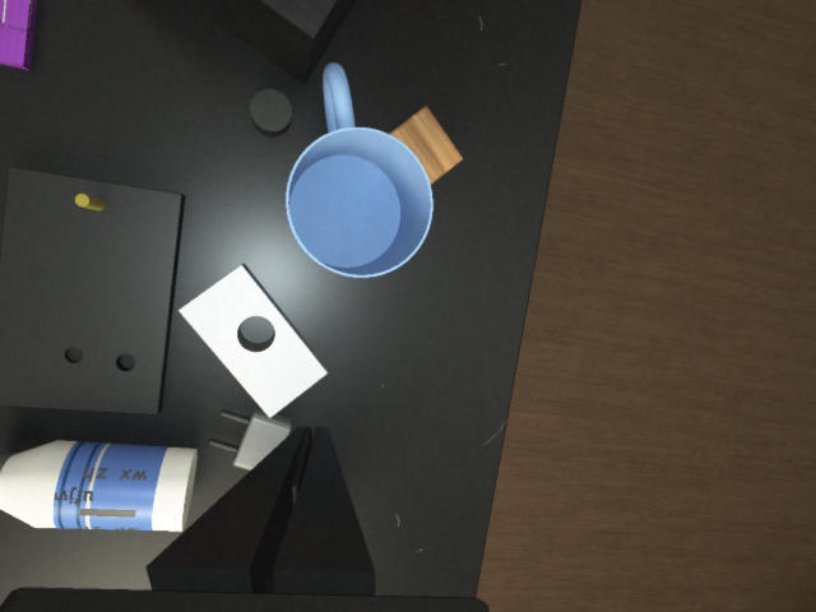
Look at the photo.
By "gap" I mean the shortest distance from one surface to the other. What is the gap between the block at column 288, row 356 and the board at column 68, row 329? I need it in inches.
0.3 in
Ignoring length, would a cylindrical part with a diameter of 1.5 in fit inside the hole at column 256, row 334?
no
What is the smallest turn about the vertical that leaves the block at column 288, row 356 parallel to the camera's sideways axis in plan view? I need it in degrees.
54°
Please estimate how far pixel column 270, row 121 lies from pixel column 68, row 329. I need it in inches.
6.4 in
